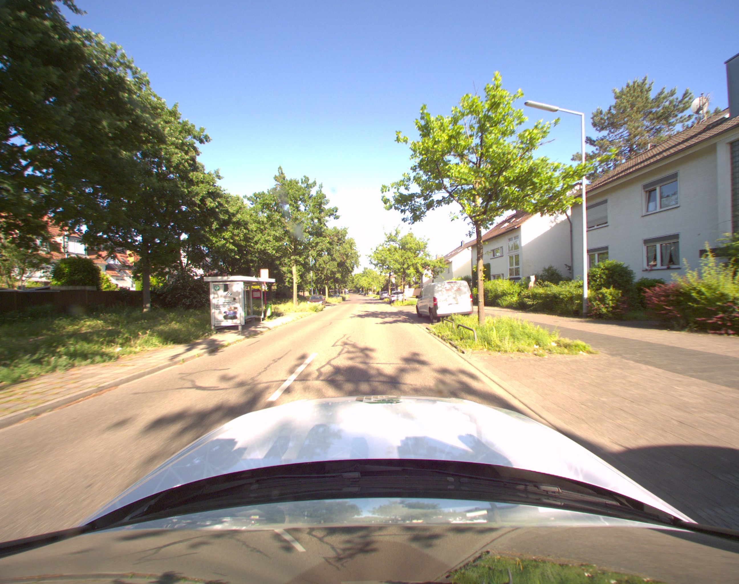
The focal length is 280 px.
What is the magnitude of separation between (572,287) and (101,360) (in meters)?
17.0

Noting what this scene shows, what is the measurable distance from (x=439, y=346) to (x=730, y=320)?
7235mm

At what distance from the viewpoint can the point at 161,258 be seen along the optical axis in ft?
65.0

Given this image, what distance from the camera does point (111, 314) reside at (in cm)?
1757

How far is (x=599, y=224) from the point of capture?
62.1 feet

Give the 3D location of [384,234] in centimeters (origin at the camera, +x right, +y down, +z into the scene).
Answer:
(100, -573, 2870)

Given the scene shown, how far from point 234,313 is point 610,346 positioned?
12896 mm

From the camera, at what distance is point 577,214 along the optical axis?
739 inches

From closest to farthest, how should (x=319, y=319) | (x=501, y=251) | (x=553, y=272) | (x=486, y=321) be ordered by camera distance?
1. (x=486, y=321)
2. (x=319, y=319)
3. (x=553, y=272)
4. (x=501, y=251)

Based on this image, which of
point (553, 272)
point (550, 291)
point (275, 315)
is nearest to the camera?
point (550, 291)

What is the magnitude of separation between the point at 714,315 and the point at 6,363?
1625cm

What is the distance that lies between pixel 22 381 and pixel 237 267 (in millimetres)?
25841

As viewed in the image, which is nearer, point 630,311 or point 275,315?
point 630,311

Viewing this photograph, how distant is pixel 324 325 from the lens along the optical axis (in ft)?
43.4

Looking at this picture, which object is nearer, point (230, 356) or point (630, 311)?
point (230, 356)

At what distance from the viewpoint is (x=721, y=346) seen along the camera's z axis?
18.9ft

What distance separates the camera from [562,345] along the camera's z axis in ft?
21.2

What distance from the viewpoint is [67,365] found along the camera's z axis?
20.6 ft

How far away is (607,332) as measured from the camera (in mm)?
7899

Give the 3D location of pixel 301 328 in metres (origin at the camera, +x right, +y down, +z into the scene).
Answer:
(-3.39, 1.75, 12.74)

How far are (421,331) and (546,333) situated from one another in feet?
13.7

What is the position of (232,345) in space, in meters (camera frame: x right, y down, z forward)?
(-4.89, 1.86, 9.53)

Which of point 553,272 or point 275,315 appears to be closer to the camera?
point 275,315
